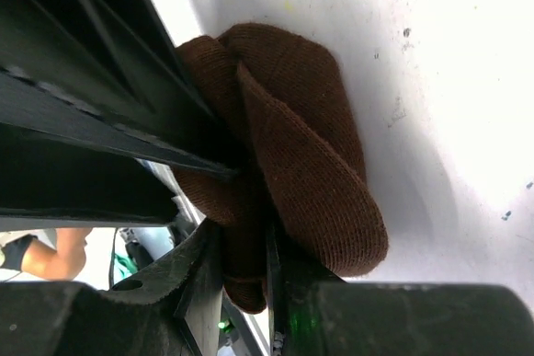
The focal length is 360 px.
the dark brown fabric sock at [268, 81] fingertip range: 0.061 m.
